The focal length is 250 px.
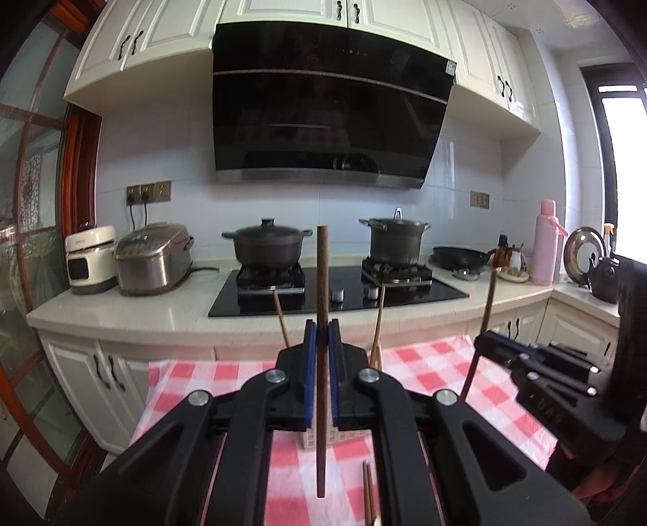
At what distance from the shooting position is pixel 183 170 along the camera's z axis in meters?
0.931

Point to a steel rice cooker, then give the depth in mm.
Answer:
(152, 259), 651 mm

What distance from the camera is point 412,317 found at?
608 mm

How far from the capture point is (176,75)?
62.9 cm

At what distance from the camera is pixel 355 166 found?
964 mm

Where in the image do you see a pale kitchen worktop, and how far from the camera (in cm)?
(134, 307), 58.7 cm

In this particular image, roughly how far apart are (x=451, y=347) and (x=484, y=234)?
3.480 ft

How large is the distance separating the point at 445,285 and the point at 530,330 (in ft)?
1.821

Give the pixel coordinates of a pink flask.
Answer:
(545, 242)

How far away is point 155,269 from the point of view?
0.667 m

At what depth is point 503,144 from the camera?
3.873ft

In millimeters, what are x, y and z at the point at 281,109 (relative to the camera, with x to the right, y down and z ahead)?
(-145, -553, 749)

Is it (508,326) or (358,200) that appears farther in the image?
(358,200)

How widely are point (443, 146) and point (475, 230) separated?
0.536 m

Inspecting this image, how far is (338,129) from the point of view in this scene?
0.839m

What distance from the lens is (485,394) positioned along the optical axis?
1.328ft

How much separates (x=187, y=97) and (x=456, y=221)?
5.096 ft

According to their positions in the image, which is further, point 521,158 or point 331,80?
point 521,158

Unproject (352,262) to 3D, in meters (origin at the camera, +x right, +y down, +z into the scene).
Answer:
(0.136, -0.017, 1.139)

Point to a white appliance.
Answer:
[90, 259]

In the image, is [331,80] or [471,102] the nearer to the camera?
[331,80]
